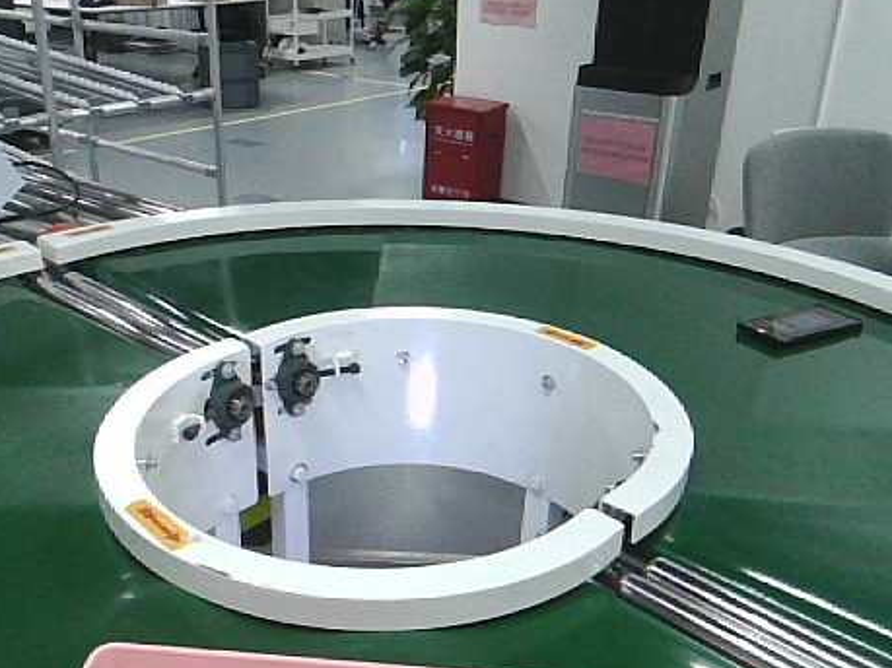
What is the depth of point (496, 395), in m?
1.288
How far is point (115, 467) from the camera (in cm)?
93.0
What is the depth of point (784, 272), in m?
1.501
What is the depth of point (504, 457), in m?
1.321
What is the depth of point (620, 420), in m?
1.118
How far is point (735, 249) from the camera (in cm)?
156.8
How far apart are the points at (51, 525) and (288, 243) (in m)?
0.948
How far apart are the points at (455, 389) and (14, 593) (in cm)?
66.8
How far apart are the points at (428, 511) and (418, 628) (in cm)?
162.1
